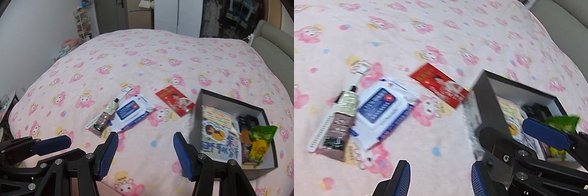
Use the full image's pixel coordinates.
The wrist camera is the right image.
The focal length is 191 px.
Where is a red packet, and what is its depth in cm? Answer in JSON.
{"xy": [440, 86], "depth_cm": 46.3}
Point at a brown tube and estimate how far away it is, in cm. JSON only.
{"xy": [338, 129], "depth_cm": 29.0}
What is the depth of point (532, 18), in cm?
112.5
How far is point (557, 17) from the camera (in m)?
1.01
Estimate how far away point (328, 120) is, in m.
0.30
